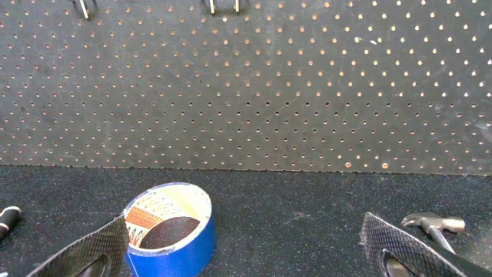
Is the straight-line distance from the robot's fingertips to the pegboard at 335,85 at most 0.1 m?
no
In this photo, with respect to the hammer at 433,223, does the tape roll at 167,214 appear left or right?
left
Which way in the image, up or down, should the robot move the tape roll at 167,214 to put it at the pegboard at 335,85?
up
With respect to the picture, does the pegboard at 335,85 head down or up to reach the hammer at 433,223?
down
